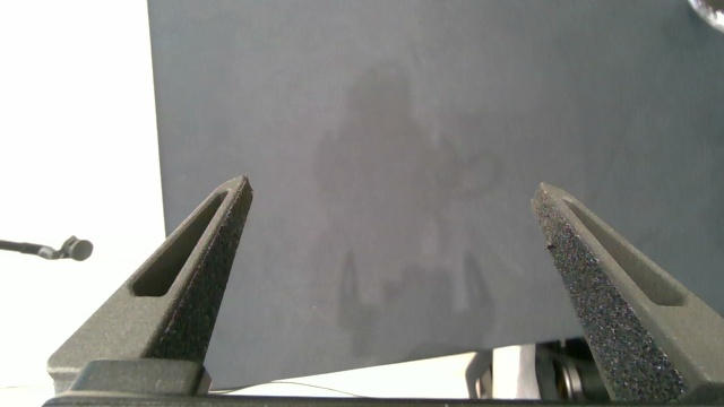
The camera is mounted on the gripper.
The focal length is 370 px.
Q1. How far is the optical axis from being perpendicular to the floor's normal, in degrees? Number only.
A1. 79

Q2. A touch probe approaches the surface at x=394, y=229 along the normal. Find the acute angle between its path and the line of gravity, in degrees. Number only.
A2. 0

